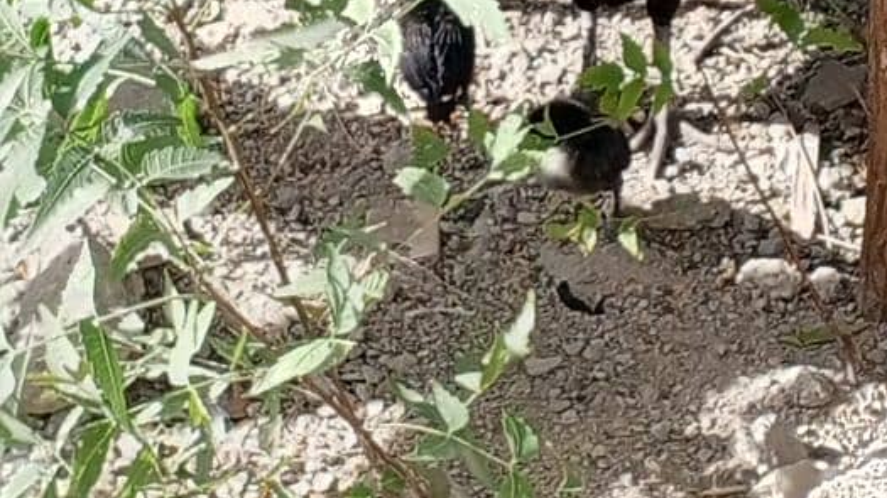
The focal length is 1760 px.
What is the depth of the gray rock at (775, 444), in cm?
201.6
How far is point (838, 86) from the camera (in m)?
2.471
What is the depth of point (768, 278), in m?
2.236
